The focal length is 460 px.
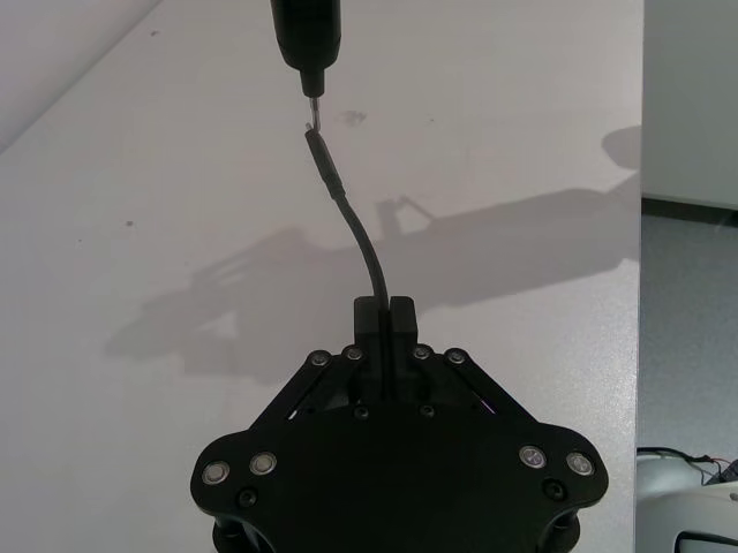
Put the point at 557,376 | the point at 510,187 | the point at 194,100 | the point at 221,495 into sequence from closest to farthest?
the point at 221,495, the point at 557,376, the point at 510,187, the point at 194,100

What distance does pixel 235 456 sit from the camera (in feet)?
0.350

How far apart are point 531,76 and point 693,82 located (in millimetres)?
744

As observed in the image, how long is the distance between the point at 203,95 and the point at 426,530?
47.6cm

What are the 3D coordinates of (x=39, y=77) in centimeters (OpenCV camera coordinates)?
(-36.6, -22.4, 50.1)

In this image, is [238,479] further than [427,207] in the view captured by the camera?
No

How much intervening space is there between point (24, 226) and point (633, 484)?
0.469 metres

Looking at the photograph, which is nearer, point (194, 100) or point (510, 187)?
point (510, 187)

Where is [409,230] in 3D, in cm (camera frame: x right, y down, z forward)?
(2.9, -3.3, 31.8)

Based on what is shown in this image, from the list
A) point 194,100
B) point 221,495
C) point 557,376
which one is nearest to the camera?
point 221,495

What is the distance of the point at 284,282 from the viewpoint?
31.5 centimetres

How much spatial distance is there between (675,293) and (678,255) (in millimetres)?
121

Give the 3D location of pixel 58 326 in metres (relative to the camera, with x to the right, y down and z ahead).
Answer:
(-0.218, 0.034, 0.316)

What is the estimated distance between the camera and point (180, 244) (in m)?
0.349

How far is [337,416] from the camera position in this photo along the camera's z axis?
11.7cm

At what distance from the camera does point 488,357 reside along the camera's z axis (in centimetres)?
25.5

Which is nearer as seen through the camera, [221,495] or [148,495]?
[221,495]

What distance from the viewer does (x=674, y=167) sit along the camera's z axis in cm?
106.6

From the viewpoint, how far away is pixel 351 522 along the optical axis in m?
0.091

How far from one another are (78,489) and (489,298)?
263mm

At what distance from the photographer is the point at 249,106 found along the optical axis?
440 mm

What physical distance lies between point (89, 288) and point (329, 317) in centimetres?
18.6

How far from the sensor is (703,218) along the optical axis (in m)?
1.176
